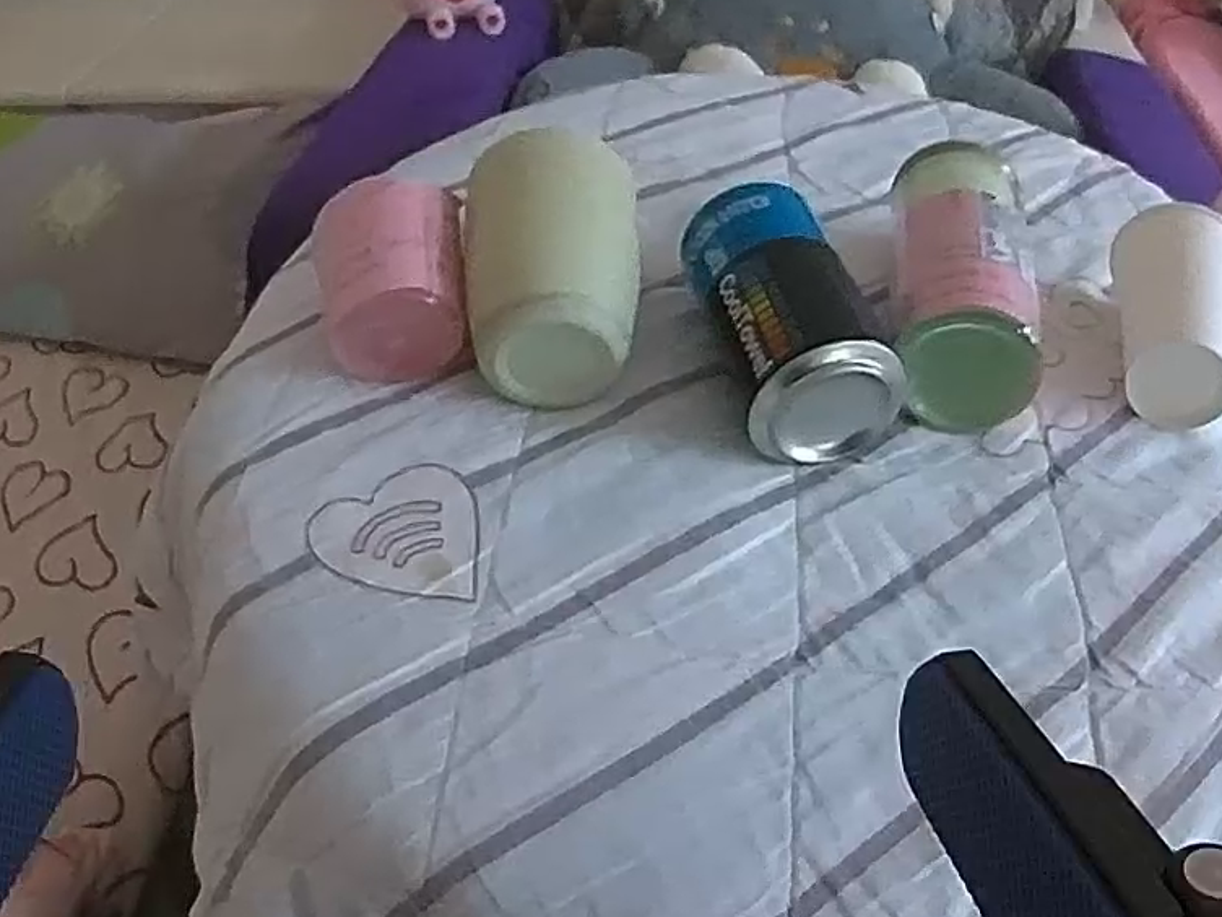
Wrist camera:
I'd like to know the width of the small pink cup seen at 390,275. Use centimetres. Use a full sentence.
The physical width of the small pink cup seen at 390,275 comes out to 5.9 cm.
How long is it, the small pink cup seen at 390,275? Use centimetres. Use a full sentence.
The overall length of the small pink cup seen at 390,275 works out to 8.7 cm.
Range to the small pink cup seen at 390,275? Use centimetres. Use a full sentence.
Relative to the camera, the small pink cup seen at 390,275 sits at a depth of 39.9 cm.
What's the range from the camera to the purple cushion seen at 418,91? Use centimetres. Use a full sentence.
The distance between the lens and the purple cushion seen at 418,91 is 94.3 cm.
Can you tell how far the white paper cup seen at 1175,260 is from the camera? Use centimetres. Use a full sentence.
From the look of it, the white paper cup seen at 1175,260 is 36.2 cm from the camera.
